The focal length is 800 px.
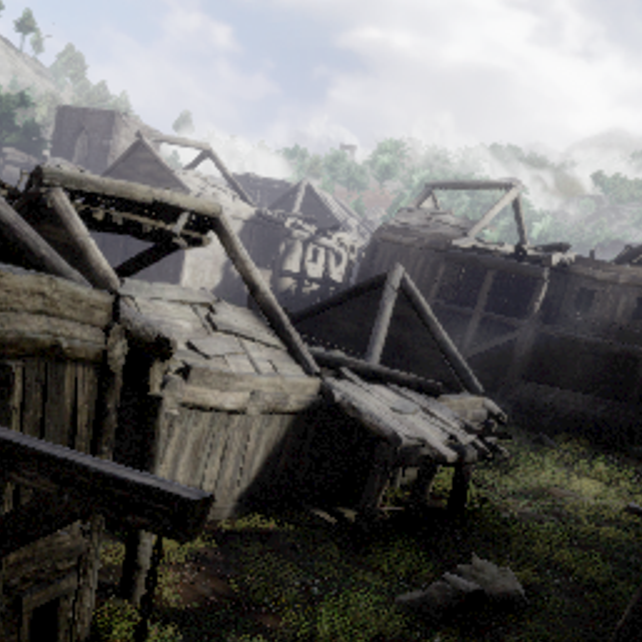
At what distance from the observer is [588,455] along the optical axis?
3108cm

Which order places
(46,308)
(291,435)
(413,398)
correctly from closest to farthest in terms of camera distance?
1. (46,308)
2. (291,435)
3. (413,398)

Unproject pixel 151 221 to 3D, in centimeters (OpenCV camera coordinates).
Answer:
(-390, -216, 1848)

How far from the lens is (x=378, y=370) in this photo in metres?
22.2

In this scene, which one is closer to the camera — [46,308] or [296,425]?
[46,308]

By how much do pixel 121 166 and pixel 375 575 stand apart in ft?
121

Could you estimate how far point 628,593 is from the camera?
17036 mm

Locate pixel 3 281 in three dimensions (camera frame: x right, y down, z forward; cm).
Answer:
(-296, -37, 733)

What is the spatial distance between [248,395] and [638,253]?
2783 centimetres

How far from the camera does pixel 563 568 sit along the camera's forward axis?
1912cm

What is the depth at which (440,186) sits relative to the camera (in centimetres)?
4691

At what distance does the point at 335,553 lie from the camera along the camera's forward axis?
1628cm

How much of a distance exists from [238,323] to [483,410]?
11.4m

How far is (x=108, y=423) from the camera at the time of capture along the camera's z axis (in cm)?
981

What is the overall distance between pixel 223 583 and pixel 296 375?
5.88 m

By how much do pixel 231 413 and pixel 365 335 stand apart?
42.5 feet

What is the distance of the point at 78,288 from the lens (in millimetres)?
8797

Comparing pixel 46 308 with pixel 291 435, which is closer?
pixel 46 308

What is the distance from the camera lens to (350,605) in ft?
45.4

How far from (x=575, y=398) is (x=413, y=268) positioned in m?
11.4

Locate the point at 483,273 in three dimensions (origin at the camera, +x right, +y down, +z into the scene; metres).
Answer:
(7.32, -1.86, 40.34)

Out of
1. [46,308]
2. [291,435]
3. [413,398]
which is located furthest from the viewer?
[413,398]
